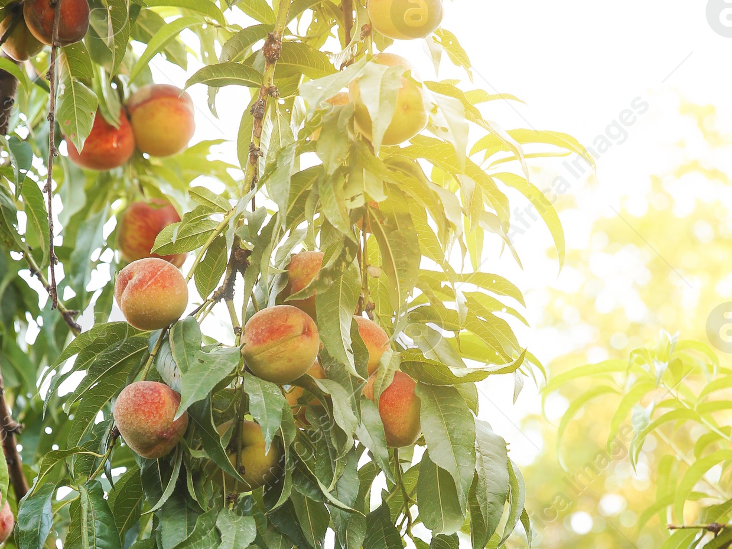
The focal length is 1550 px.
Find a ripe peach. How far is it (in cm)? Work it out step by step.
Position in the image: (402, 109)
Edges: (392, 52), (399, 144)
Apparent size = √((399 - 392)² + (144 - 52)²) = 92 px
True size ≈ 6.8 cm
Depth = focal length × true size / apparent size = 1550 × 6.8 / 92 = 114.6 cm
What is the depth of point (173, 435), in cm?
114.7
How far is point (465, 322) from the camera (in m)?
1.172
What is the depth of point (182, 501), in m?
1.147
